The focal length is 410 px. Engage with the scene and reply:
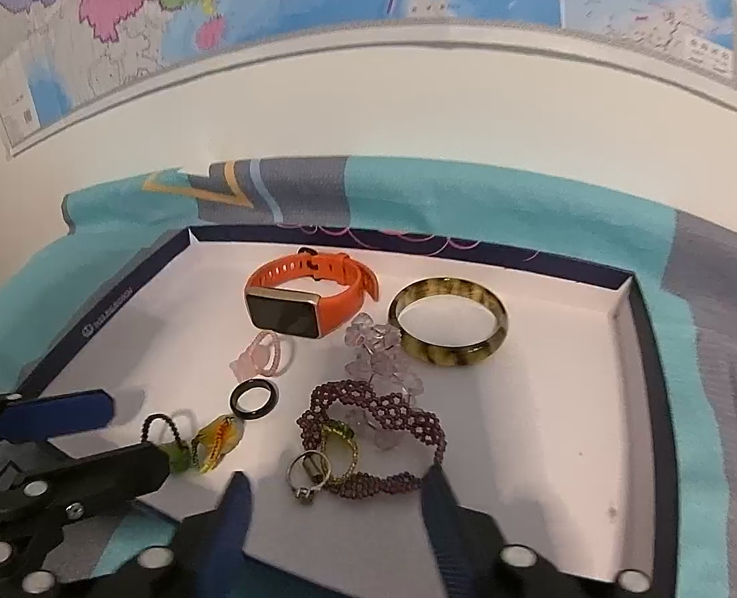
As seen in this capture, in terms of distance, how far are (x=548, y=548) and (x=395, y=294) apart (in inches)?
6.02

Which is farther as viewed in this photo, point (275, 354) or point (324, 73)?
point (324, 73)

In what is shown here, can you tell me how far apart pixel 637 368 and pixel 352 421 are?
13.5 centimetres

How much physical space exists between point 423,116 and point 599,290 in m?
0.17

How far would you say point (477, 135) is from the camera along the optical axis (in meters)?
0.28

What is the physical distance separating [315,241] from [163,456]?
167 millimetres

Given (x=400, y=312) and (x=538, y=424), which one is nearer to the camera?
(x=538, y=424)

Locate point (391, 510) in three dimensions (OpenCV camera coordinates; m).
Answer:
(0.009, 0.075, 0.132)

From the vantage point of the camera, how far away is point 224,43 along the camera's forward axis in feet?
0.96

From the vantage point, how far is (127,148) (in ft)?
1.29

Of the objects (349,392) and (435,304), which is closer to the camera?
(349,392)

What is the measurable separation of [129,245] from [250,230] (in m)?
0.18

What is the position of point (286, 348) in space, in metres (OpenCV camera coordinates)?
(-0.042, 0.025, 0.206)

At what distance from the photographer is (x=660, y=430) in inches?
4.78

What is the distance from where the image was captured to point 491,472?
141mm

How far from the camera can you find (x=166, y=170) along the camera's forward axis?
0.38m

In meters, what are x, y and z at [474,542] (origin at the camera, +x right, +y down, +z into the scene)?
(0.024, 0.051, 0.074)

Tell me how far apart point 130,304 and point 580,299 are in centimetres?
27.4

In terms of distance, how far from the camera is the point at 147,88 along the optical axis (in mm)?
340

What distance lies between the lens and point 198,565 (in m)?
0.06

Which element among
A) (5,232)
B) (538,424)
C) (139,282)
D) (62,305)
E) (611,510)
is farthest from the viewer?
(5,232)

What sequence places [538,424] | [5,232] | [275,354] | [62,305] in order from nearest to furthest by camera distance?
[538,424], [275,354], [62,305], [5,232]

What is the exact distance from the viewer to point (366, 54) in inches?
10.63
